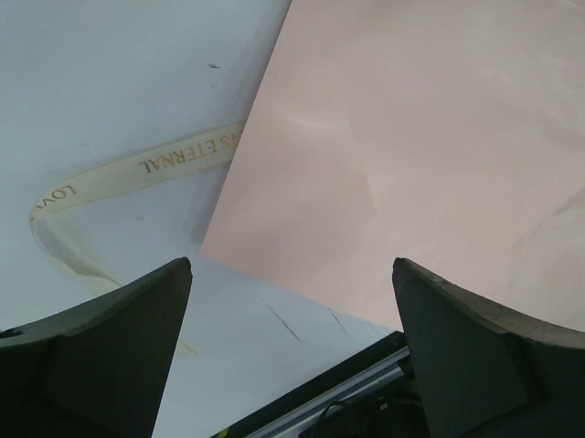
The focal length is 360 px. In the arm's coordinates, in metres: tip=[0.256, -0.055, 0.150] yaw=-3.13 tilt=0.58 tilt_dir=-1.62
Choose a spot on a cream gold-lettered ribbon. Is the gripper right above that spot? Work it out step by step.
Cream gold-lettered ribbon: at (197, 152)
Going straight down, the gripper lands at: (285, 197)
Gap right in the image ≈ -0.063 m
Gap up in the image ≈ 0.033 m
Image right, in the arm's axes = (cos(yaw), sin(yaw)) = (cos(-3.13), sin(-3.13)) = (-1.000, -0.012)
Image up, in the arm's axes = (-sin(yaw), cos(yaw)) = (0.012, -1.000)
Move = gap right × image right + gap up × image up = -0.063 × (-1.000, -0.012) + 0.033 × (0.012, -1.000) = (0.063, -0.032) m
Target = tip + move = (0.256, -0.055) + (0.063, -0.032) = (0.319, -0.087) m
Length of the move = √(0.063² + (-0.032)²) = 0.071 m
Lined up (within 0.02 m)? 0.071 ≥ 0.02, so no
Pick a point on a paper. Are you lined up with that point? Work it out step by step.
Paper: at (415, 131)
Going straight down, the gripper lands at: (285, 197)
Gap right in the image ≈ 0.093 m
Gap up in the image ≈ 0.047 m
Image right, in the arm's axes = (cos(yaw), sin(yaw)) = (cos(-3.13), sin(-3.13)) = (-1.000, -0.012)
Image up, in the arm's axes = (-sin(yaw), cos(yaw)) = (0.012, -1.000)
Move = gap right × image right + gap up × image up = 0.093 × (-1.000, -0.012) + 0.047 × (0.012, -1.000) = (-0.092, -0.048) m
Target = tip + move = (0.256, -0.055) + (-0.092, -0.048) = (0.164, -0.103) m
Length of the move = √((-0.092)² + (-0.048)²) = 0.104 m
Lined up (within 0.02 m)? 0.104 ≥ 0.02, so no
